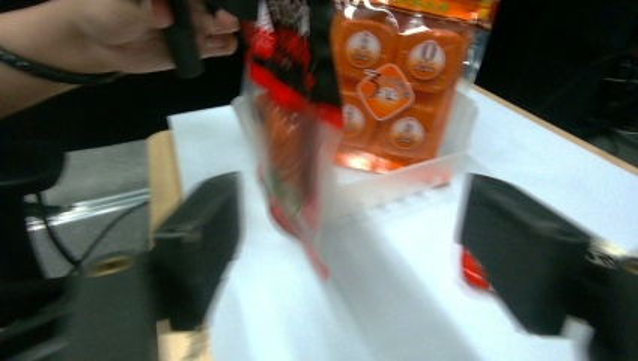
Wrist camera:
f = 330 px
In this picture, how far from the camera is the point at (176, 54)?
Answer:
25.6 centimetres or so.
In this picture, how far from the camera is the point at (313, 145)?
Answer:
14.5 centimetres or so.
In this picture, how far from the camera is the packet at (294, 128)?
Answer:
15.1 centimetres or so.
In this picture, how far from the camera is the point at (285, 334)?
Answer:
24.8 centimetres or so.
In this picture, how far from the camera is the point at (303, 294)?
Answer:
27.5 centimetres or so.
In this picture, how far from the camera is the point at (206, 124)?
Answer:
49.5 centimetres or so.
